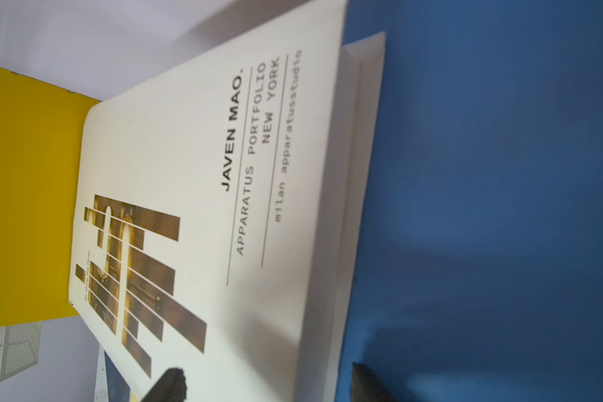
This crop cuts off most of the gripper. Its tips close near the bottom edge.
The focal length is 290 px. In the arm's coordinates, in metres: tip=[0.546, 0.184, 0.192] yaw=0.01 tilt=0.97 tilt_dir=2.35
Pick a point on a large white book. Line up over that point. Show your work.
Large white book: at (227, 153)
Spot straight below the gripper: (261, 381)
Gap right in the picture ≈ -0.012 m
Gap up in the picture ≈ 0.075 m
Picture right, in the arm's axes = (cos(yaw), sin(yaw)) = (cos(0.01), sin(0.01)) = (1.000, 0.010)
Picture up, in the arm's axes = (-sin(yaw), cos(yaw)) = (-0.010, 1.000)
Move = gap right × picture right + gap up × picture up = -0.012 × (1.000, 0.010) + 0.075 × (-0.010, 1.000) = (-0.013, 0.075) m
Goal = tip + move = (0.546, 0.184) + (-0.013, 0.075) = (0.533, 0.259) m
Distance to move = √((-0.013)² + 0.075²) = 0.076 m
Lined up before the move (within 0.02 m)? 0.076 ≥ 0.02, so no
